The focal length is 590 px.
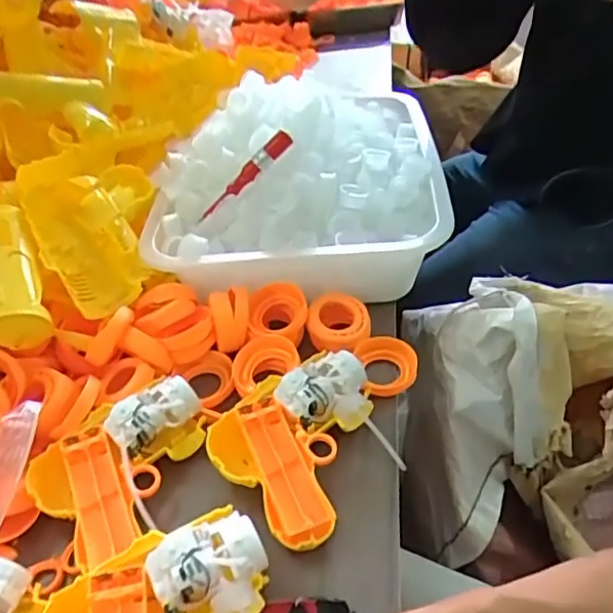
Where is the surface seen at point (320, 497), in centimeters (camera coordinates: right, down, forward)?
(1.0, 13.2, 41.1)

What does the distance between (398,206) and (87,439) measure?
34.5 centimetres

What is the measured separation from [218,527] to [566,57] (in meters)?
0.641

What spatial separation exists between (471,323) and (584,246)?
44.6cm

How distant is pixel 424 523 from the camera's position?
0.682 m

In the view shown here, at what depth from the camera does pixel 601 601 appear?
1.006ft

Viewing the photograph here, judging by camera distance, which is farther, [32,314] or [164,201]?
[164,201]

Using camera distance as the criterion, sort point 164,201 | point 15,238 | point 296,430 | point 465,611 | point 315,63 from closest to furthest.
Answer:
point 465,611, point 296,430, point 15,238, point 164,201, point 315,63

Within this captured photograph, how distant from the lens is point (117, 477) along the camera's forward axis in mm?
439

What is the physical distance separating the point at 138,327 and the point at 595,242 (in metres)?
0.681

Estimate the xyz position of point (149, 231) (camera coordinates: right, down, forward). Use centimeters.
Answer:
(-15.4, -7.4, 58.0)

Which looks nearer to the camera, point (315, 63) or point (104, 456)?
point (104, 456)

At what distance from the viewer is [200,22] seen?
1.056m

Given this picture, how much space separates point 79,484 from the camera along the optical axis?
43.7 centimetres

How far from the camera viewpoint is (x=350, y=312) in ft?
1.854

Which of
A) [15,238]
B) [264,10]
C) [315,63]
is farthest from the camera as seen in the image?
[264,10]

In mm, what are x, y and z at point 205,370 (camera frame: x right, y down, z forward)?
(-93, 59, 548)

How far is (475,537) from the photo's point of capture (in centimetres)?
53.0

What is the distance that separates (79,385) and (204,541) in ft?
0.674

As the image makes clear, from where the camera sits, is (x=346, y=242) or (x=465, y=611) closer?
(x=465, y=611)

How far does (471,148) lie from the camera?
1.067 m

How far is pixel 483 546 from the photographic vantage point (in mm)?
526
